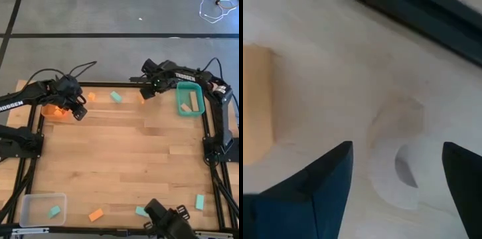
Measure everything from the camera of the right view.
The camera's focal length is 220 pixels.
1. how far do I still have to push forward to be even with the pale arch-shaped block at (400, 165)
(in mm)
32
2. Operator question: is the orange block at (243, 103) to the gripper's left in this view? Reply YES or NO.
YES
